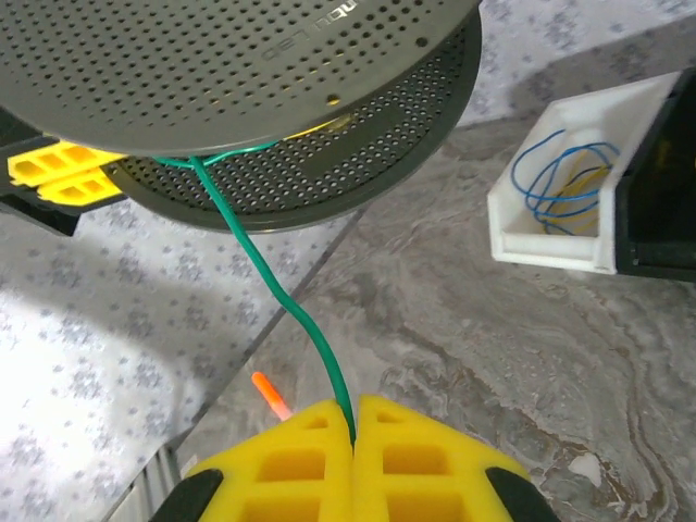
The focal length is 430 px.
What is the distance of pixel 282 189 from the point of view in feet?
0.580

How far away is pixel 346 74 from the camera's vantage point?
0.118 m

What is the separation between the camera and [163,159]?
184mm

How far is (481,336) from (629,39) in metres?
0.376

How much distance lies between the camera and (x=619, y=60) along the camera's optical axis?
49.7 cm

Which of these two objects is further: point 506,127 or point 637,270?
point 506,127

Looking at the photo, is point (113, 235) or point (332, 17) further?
point (113, 235)

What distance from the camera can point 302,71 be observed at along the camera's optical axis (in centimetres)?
12.0

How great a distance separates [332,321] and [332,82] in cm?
51.6

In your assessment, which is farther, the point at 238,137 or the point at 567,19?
the point at 567,19

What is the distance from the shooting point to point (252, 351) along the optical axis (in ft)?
2.543

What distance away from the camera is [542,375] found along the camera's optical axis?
348 millimetres

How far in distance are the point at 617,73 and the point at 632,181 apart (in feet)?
0.926

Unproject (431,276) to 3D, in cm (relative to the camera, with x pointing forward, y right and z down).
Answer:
(53.1, 10.2, 1.9)

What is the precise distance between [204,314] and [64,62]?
631mm

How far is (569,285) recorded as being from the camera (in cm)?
38.8

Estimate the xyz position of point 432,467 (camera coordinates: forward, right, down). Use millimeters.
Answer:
(72, 14, 35)

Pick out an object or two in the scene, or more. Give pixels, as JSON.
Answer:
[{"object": "green cable", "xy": [291, 310]}]
